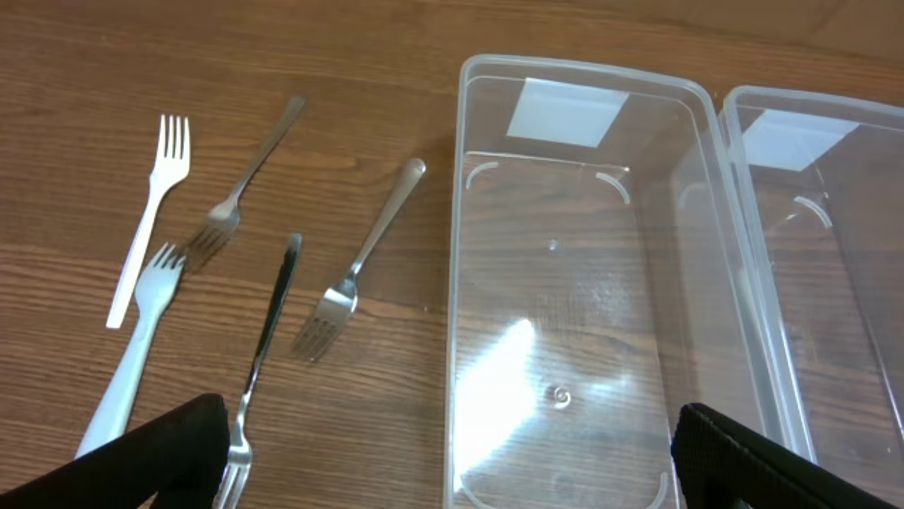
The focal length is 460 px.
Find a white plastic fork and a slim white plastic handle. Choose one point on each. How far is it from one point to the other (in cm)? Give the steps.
White plastic fork: at (174, 143), depth ≈ 37.5 cm
Slim white plastic handle: at (156, 195), depth ≈ 35.4 cm
Gap in the image plane ≈ 4.6 cm
Depth gap = 37.5 - 35.4 = 2.1 cm
Distance = √(gap in the image plane² + depth gap²) = √(4.6² + 2.1²) = 5.1 cm
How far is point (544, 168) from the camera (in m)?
0.41
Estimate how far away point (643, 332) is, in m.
0.36
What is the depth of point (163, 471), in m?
0.07
